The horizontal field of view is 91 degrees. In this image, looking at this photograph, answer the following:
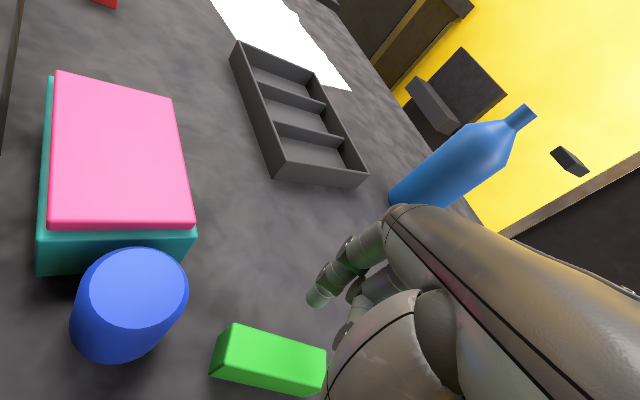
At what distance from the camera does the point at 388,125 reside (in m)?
0.683

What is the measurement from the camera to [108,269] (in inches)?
6.27

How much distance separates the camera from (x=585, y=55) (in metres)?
1.694

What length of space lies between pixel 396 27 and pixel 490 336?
2.287m

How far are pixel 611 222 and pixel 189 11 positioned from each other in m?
0.966

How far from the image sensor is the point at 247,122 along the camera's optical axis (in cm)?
38.7

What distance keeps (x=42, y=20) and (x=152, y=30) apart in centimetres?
11.4

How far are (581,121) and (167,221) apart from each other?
2166mm

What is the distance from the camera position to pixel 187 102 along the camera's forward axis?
0.344m

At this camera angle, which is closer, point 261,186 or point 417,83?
point 261,186

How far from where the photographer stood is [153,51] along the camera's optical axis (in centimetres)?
36.2

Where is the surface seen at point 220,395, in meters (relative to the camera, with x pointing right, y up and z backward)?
(-0.062, -0.123, -0.197)

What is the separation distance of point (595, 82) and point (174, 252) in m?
2.219

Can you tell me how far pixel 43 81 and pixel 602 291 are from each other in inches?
14.21

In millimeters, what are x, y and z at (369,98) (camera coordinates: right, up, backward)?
(113, 232, -717)

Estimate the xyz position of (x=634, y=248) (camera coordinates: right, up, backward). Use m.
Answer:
(0.698, -0.108, -0.698)

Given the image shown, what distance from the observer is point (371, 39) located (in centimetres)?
202.6

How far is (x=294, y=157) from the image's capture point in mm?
390

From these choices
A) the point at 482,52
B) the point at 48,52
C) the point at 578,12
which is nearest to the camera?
the point at 48,52

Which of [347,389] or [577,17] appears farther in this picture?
[577,17]

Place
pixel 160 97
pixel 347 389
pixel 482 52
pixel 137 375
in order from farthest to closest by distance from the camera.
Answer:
1. pixel 482 52
2. pixel 160 97
3. pixel 137 375
4. pixel 347 389

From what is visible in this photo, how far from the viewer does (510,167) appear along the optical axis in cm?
193.5

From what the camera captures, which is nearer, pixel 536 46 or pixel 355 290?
pixel 355 290
